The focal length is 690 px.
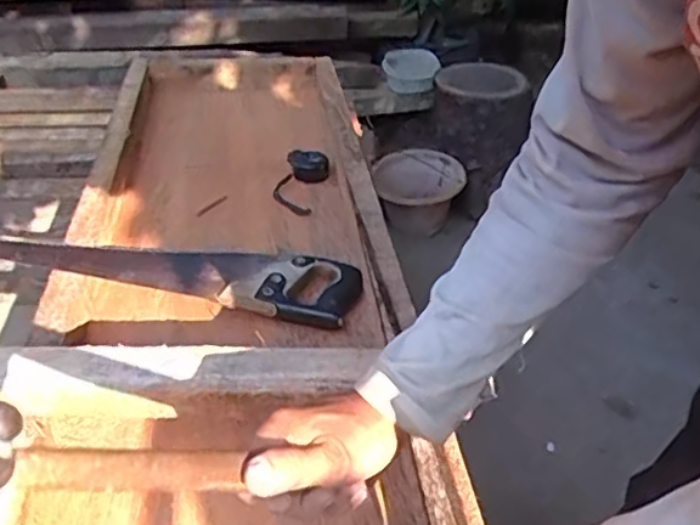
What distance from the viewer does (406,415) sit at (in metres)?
0.464

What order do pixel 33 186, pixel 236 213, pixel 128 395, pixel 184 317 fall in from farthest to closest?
pixel 33 186 > pixel 236 213 > pixel 184 317 > pixel 128 395

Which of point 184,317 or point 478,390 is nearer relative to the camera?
point 478,390

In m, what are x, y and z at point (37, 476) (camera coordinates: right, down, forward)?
(-0.149, 0.102, 0.322)

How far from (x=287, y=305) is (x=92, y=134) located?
1.314m

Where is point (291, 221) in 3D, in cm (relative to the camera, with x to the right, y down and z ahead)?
(-8.6, -5.9, 99.9)

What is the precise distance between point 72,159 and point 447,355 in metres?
1.605

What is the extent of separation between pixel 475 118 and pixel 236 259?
1134 millimetres

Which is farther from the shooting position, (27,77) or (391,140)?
(391,140)

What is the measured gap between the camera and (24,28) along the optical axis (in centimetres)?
216.8

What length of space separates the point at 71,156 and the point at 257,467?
5.318 ft

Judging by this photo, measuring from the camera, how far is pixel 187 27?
2189mm

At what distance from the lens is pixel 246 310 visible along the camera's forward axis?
793mm

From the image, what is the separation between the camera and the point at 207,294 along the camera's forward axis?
2.641 feet

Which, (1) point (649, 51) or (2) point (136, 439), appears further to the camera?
(2) point (136, 439)

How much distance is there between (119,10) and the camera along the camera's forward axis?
2296 millimetres

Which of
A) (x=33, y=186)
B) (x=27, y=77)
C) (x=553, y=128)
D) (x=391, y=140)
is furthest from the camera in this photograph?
(x=391, y=140)

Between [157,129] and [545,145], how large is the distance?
873 mm

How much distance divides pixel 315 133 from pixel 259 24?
1.046m

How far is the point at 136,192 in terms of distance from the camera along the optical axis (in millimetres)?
1031

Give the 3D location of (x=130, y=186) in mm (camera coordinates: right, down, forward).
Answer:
(-333, -115, 1028)

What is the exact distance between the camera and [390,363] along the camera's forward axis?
46.7 cm

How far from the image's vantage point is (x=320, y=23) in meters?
2.233
